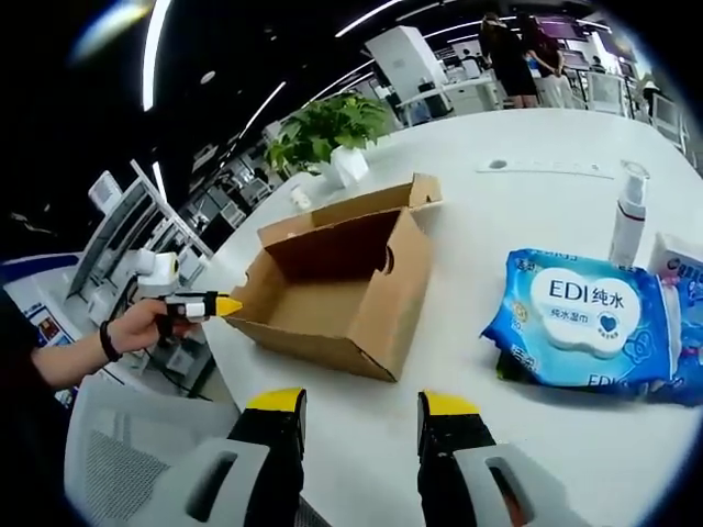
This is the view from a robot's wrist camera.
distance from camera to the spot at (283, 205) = 1030 millimeters
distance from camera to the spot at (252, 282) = 372 millimeters
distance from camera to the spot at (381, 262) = 317 millimeters
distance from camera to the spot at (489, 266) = 238 millimeters
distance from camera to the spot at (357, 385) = 227 millimeters
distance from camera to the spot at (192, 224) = 4573 millimeters
